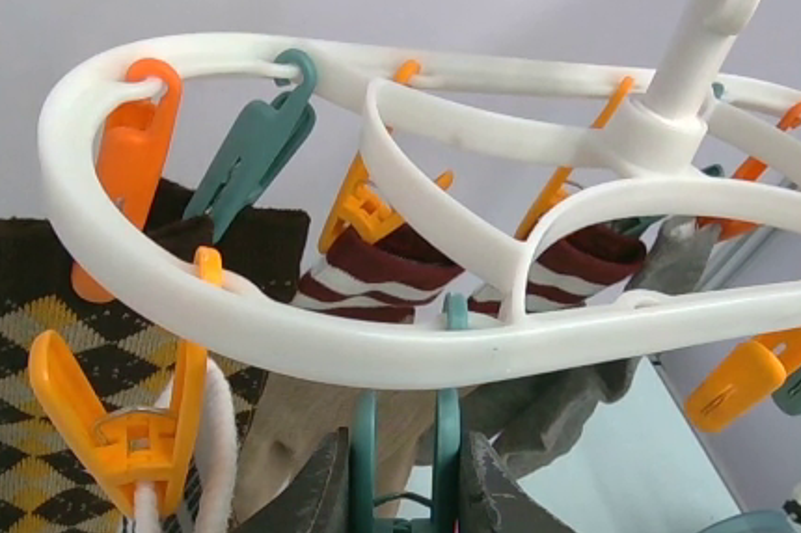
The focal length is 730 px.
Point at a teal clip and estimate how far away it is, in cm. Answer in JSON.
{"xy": [269, 133], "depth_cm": 21.6}
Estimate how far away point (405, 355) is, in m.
0.127
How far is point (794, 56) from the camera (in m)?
0.705
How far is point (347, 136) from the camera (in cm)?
61.7
